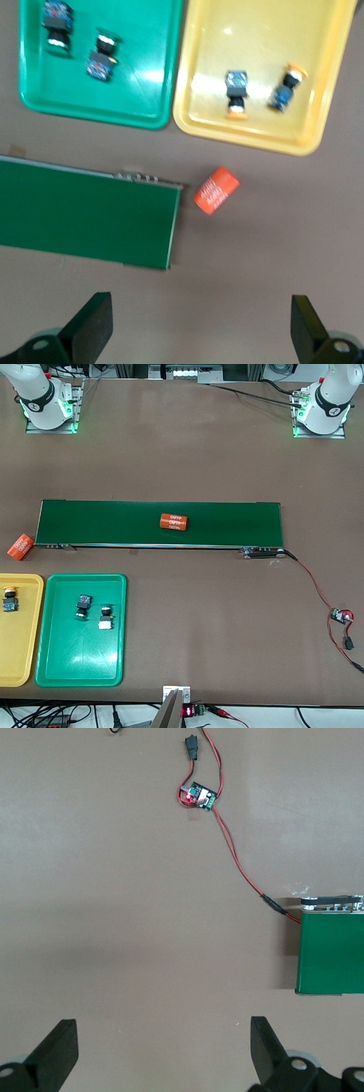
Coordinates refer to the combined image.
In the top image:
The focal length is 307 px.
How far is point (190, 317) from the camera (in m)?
0.647
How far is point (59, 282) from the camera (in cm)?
61.6
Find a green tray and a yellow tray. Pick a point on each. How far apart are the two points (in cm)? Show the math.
Green tray: pixel (140, 99), depth ≈ 54.2 cm
Yellow tray: pixel (262, 125), depth ≈ 56.4 cm
Difference in the image plane ≈ 22.4 cm
Depth difference = 56.4 - 54.2 = 2.2 cm
Total distance = sqrt(difference in the image plane^2 + depth difference^2) = sqrt(22.4^2 + 2.2^2) = 22.5 cm
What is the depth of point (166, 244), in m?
0.536
